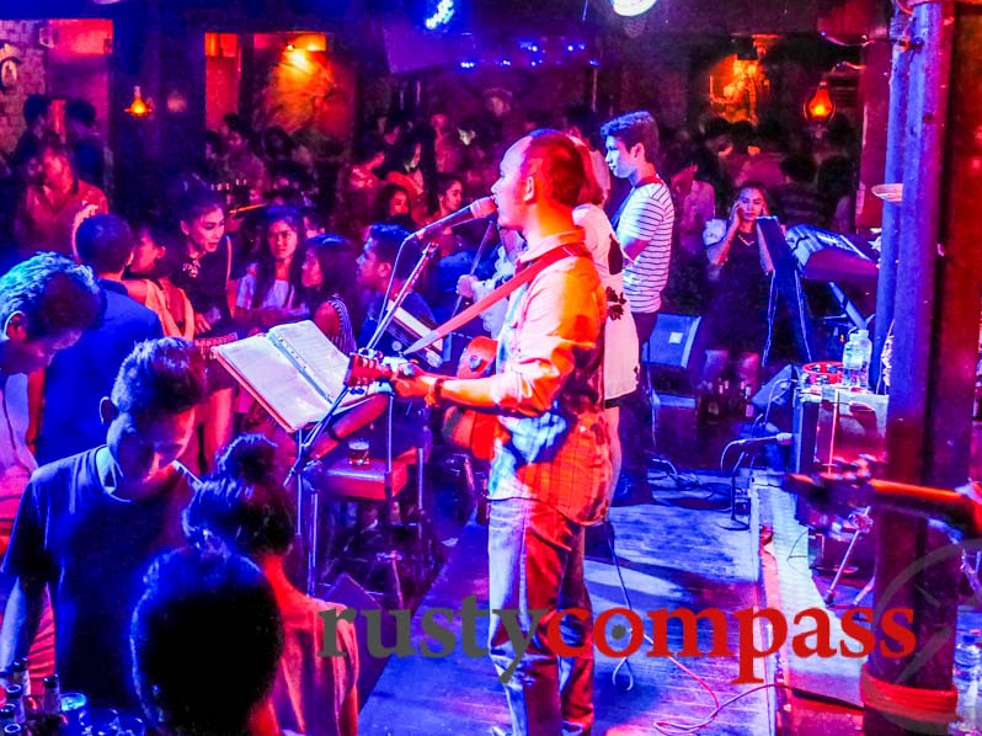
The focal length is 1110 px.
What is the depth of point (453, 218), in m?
3.816
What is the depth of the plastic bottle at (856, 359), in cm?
513.7
